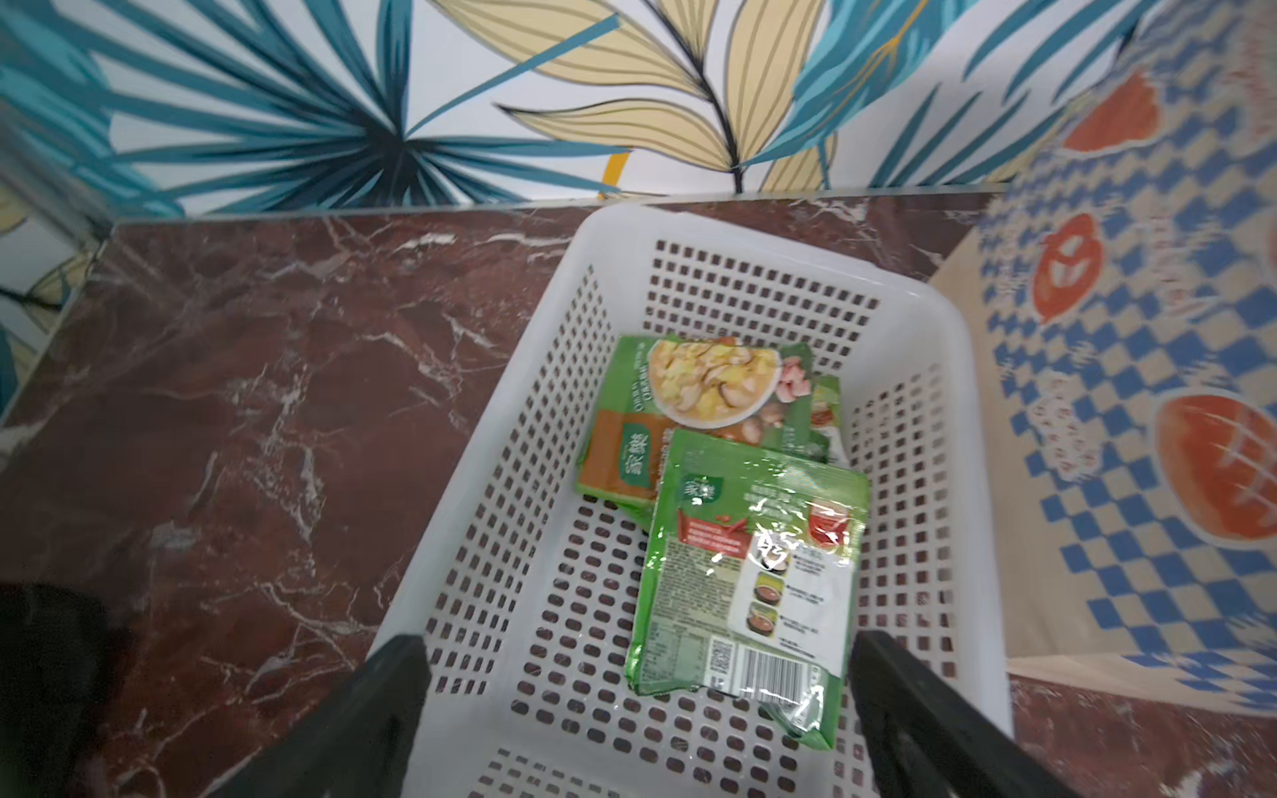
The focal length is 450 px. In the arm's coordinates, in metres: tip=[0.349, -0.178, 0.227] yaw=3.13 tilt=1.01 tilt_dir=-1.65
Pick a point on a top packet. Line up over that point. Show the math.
Top packet: pixel (749, 573)
Where the gripper would land: (598, 672)
Error right in the image: about 0.092 m
Error up in the image: about 0.050 m
Image right, in the arm's axes = (cos(yaw), sin(yaw)) = (cos(3.13), sin(3.13)) = (-1.000, 0.012)
Image up, in the arm's axes = (-sin(yaw), cos(yaw)) = (-0.012, -1.000)
Move = error right * image right + error up * image up = 0.092 * (-1.000, 0.012) + 0.050 * (-0.012, -1.000) = (-0.093, -0.049) m
Target = tip + move = (0.349, -0.178) + (-0.093, -0.049) = (0.256, -0.227) m
Distance to move = sqrt((-0.093)^2 + (-0.049)^2) = 0.105 m
Already lined up (within 0.02 m)? 0.105 >= 0.02, so no
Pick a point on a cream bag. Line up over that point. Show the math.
Cream bag: pixel (1138, 347)
Where the gripper would land: (598, 672)
Error right in the image: about 0.229 m
Error up in the image: about 0.114 m
Image right, in the arm's axes = (cos(yaw), sin(yaw)) = (cos(3.13), sin(3.13)) = (-1.000, 0.012)
Image up, in the arm's axes = (-sin(yaw), cos(yaw)) = (-0.012, -1.000)
Move = error right * image right + error up * image up = 0.229 * (-1.000, 0.012) + 0.114 * (-0.012, -1.000) = (-0.230, -0.111) m
Target = tip + move = (0.349, -0.178) + (-0.230, -0.111) = (0.119, -0.289) m
Distance to move = sqrt((-0.230)^2 + (-0.111)^2) = 0.255 m
Already lined up (within 0.02 m)? 0.255 >= 0.02, so no
